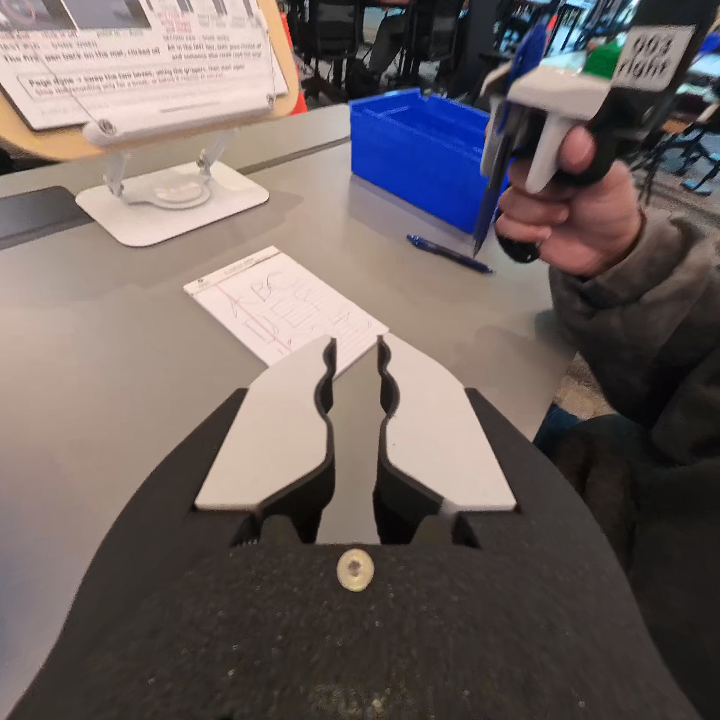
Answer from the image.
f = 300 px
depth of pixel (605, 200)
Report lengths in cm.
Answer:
22.5
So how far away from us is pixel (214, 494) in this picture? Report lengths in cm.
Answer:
6.4
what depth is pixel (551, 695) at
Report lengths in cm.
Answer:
3.8
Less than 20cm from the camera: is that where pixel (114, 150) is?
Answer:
No.
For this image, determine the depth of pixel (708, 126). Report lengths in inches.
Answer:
102.4
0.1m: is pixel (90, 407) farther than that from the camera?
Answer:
Yes.
